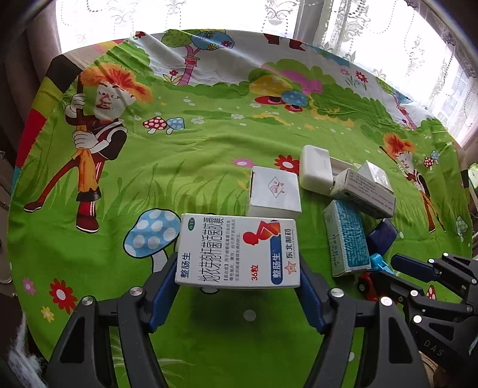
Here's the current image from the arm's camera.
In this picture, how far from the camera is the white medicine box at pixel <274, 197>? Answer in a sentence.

From where the picture was taken, the white medicine box at pixel <274, 197> is about 13.5 centimetres away.

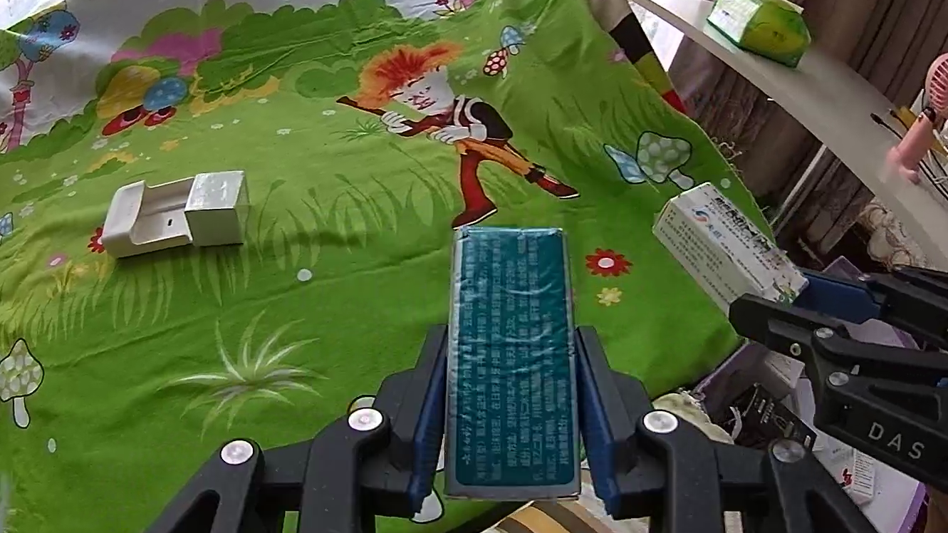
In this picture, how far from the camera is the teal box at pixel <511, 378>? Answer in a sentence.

From where the picture was taken, the teal box at pixel <511, 378> is about 9.6 centimetres away.

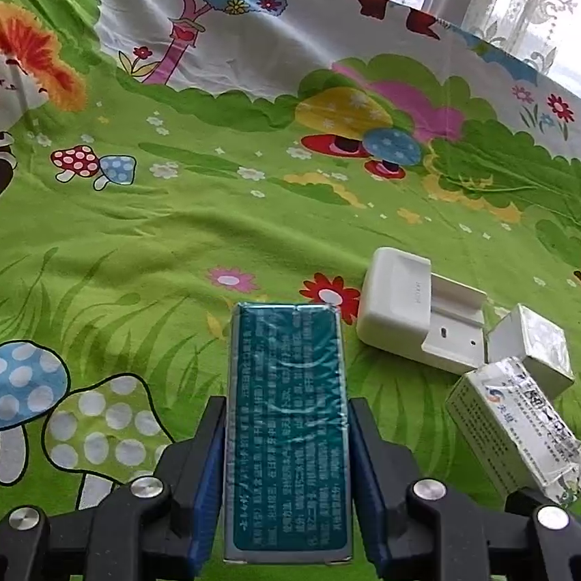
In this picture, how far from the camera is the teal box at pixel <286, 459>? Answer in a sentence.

From where the picture was taken, the teal box at pixel <286, 459> is about 9.5 centimetres away.

